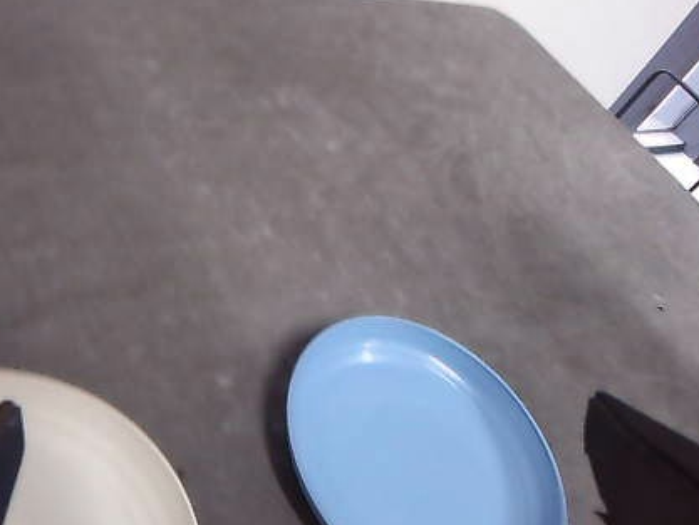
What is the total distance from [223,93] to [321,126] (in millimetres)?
100

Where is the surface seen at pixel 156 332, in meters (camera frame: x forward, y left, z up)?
(0.473, 0.121, -0.044)

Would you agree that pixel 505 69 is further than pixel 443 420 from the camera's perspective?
Yes

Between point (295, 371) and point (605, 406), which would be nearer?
point (605, 406)

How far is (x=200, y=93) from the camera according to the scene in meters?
0.668

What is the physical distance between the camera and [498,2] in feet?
3.768

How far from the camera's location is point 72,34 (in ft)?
2.088

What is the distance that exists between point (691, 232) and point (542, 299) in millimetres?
354

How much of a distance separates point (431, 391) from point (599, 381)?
0.631 feet

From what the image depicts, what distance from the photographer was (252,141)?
2.158 feet

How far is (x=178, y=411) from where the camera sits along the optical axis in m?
0.444

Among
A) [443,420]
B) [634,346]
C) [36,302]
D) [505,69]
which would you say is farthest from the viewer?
[505,69]

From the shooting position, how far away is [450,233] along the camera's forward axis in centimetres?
71.0

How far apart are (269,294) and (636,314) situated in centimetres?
40.7

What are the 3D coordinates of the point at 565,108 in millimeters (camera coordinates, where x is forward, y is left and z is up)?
(1044, -292, 210)

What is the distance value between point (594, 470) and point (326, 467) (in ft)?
1.166

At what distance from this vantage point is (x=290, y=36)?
81.8cm

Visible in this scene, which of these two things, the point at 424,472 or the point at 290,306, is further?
the point at 290,306

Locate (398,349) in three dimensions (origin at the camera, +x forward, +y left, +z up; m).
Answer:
(0.553, -0.035, -0.063)

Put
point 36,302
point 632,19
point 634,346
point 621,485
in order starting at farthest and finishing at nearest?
point 632,19
point 634,346
point 36,302
point 621,485

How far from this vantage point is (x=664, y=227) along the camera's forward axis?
0.937 metres

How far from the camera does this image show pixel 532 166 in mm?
879

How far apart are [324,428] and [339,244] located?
186 mm
